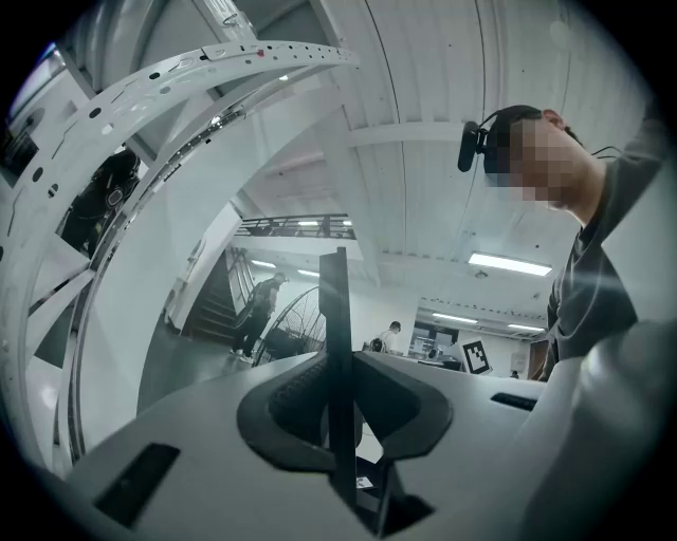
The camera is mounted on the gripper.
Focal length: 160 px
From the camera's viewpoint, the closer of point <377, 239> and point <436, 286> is point <377, 239>.
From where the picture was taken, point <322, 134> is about 1.19 m away.
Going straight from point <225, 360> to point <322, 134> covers 3.25 m.
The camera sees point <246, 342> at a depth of 2.32 m.
